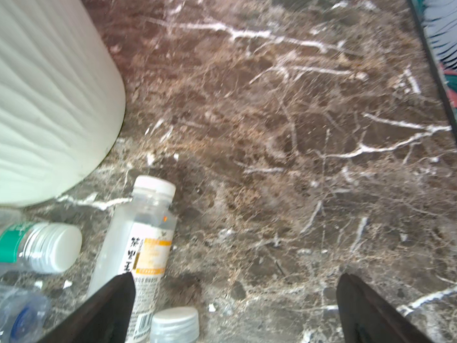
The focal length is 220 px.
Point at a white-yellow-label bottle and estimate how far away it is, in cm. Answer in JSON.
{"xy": [135, 250], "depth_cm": 17.8}
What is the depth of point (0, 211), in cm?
20.3
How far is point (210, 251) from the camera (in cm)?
23.3
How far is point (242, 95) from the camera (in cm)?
28.8
